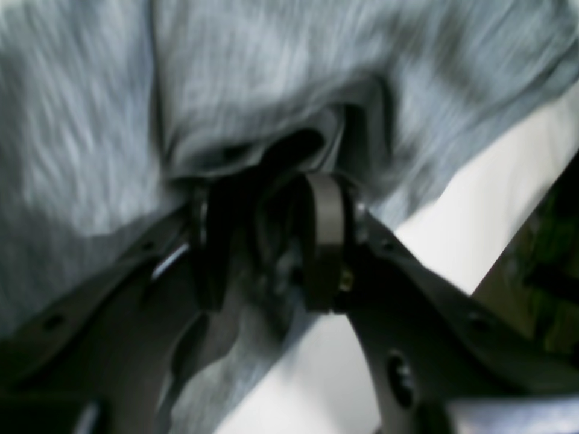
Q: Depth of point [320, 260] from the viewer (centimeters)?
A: 9.1 cm, roughly.
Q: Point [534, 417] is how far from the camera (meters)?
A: The depth is 0.042 m.
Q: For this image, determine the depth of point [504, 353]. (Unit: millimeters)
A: Around 54 mm.
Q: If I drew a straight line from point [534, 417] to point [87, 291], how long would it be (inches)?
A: roughly 3.1 in
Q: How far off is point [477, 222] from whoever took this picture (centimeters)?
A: Depth: 24.2 cm.
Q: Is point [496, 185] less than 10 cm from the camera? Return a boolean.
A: false
